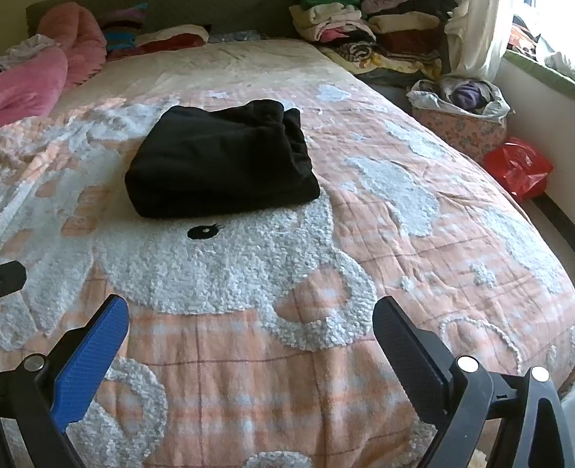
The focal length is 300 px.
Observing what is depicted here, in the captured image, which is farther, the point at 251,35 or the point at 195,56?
the point at 251,35

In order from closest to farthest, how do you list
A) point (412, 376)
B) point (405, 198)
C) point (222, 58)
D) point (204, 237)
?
point (412, 376) → point (204, 237) → point (405, 198) → point (222, 58)

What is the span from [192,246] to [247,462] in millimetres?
190

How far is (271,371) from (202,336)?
0.057 meters

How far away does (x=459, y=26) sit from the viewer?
126.5 cm

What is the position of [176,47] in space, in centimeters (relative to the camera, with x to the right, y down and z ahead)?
(-61.9, -108.3, 143.0)

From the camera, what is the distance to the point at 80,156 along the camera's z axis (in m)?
0.405

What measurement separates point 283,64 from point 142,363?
1.069m

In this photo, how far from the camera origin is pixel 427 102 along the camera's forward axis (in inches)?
50.27

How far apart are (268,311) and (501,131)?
59.17 inches

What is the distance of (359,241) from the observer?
286 millimetres

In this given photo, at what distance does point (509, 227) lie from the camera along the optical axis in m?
0.323

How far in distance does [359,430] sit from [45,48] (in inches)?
54.89

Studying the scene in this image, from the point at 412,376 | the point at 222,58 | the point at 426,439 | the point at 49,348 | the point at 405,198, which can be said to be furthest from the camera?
the point at 222,58

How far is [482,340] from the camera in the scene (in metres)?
0.202

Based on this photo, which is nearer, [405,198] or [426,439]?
[426,439]

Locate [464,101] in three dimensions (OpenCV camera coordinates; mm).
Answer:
(887, -618, 1192)

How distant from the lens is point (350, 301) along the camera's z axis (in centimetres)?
23.4

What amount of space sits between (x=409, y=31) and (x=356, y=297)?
1826 millimetres

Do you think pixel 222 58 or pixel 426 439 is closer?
pixel 426 439

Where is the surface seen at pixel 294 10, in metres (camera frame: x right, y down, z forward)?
(0.095, -1.452, 1.600)

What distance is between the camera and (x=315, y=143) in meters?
0.456

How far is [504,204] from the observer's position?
0.365m
